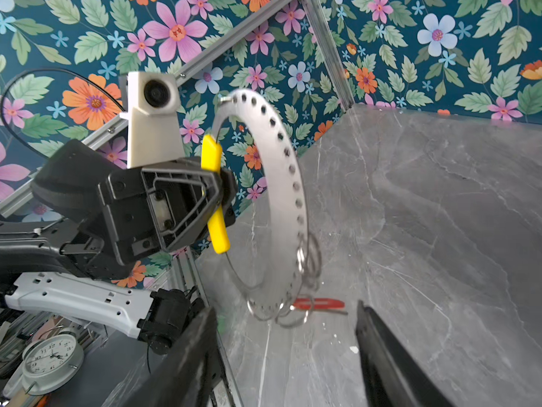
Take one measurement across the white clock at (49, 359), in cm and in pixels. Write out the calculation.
True size ≈ 12.1 cm
Opposite edges: (41, 340), (60, 386)
Size in pixels = sqrt((60 - 41)^2 + (386 - 340)^2) = 50 px
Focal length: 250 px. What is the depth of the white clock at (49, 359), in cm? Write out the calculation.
Depth = focal length * true size / size in pixels = 250 * 12.1 / 50 = 60.5 cm
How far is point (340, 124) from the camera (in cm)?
84.4
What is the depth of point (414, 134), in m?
0.639
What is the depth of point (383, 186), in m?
0.573
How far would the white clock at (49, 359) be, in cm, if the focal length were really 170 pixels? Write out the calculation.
Depth = focal length * true size / size in pixels = 170 * 12.1 / 50 = 41.1 cm
